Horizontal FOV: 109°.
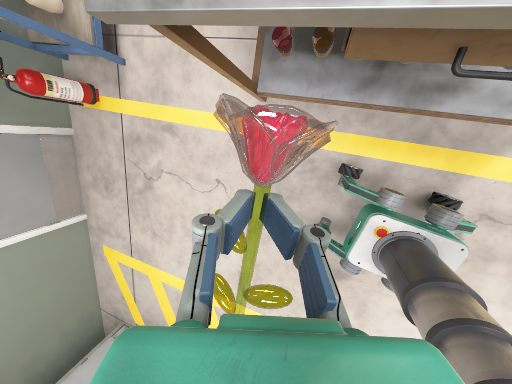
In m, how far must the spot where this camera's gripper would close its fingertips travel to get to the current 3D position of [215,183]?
1.21

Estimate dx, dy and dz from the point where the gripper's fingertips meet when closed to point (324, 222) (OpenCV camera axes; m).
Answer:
(0.391, 0.161, 0.914)

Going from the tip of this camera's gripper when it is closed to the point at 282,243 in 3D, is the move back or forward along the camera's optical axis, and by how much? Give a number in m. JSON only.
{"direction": "back", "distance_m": 0.021}

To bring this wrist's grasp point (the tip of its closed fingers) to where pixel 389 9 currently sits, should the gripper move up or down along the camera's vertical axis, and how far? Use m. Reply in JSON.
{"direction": "up", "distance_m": 0.193}

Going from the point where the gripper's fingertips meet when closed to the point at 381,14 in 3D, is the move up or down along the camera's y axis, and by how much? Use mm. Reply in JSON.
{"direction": "up", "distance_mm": 196}

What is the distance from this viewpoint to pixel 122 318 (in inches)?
86.69

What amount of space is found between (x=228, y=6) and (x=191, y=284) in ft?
0.99

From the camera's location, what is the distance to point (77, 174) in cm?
173.3

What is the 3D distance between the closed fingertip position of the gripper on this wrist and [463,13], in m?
0.27

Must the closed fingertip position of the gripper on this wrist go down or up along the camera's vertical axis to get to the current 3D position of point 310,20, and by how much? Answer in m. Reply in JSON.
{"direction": "up", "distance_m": 0.216}

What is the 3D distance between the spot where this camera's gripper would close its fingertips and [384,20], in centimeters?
24.9

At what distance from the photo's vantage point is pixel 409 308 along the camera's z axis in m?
0.46

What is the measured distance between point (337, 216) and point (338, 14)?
1.03 metres

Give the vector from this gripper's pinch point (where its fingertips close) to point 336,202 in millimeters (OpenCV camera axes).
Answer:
(472, 48, 942)

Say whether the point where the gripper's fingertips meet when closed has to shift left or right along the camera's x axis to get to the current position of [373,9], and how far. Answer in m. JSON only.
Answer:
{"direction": "right", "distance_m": 0.117}

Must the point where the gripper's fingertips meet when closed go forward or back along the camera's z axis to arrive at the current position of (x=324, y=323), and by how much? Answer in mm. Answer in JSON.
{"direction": "back", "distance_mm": 79}

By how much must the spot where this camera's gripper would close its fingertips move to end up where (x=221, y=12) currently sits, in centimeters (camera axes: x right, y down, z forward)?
(-4.5, -23.8, 10.1)

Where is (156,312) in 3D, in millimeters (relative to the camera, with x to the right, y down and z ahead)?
(-1065, 1290, 1943)

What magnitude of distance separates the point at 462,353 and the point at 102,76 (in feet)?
7.14

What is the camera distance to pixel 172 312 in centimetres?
185.2
